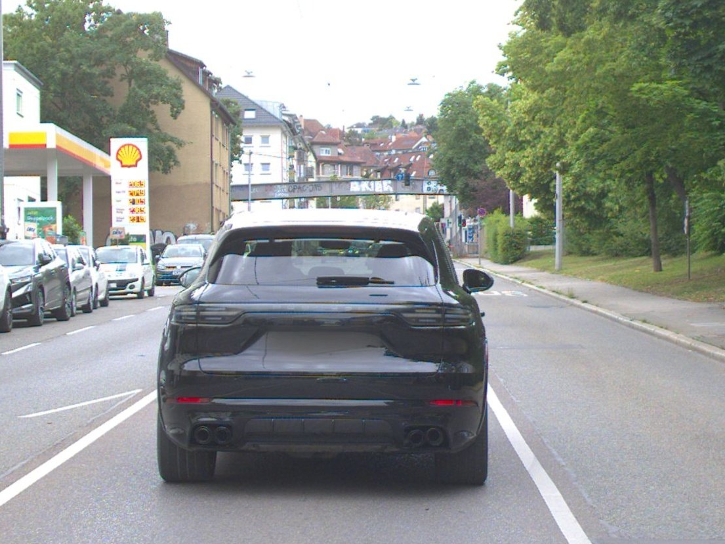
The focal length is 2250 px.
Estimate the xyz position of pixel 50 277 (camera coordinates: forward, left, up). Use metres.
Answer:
(40.78, 5.65, -0.11)

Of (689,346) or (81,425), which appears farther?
(689,346)

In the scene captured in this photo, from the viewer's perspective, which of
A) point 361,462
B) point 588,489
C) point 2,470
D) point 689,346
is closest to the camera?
point 361,462

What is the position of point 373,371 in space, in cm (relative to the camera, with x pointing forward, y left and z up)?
(1228, -6, -54)

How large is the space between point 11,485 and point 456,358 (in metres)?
2.97

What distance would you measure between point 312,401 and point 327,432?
0.66ft

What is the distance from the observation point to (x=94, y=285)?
1832 inches

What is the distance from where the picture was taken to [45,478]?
14.0m

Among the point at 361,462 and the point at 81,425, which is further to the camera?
the point at 81,425

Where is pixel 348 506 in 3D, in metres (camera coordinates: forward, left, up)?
(12.60, 0.08, -1.30)

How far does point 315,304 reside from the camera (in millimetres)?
12389

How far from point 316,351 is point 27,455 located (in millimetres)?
3761

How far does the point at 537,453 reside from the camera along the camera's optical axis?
1577 cm

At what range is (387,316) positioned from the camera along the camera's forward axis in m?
12.4

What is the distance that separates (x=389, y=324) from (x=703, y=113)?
4176cm

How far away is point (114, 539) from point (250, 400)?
4.22 ft

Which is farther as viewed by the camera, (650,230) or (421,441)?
(650,230)

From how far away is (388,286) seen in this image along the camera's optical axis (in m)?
12.5

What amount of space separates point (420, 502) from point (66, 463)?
2945mm

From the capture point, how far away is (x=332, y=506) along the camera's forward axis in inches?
497

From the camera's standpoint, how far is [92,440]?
16.4 m

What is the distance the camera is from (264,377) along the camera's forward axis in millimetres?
12484

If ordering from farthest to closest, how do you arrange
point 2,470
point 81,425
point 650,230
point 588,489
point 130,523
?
point 650,230, point 81,425, point 2,470, point 588,489, point 130,523
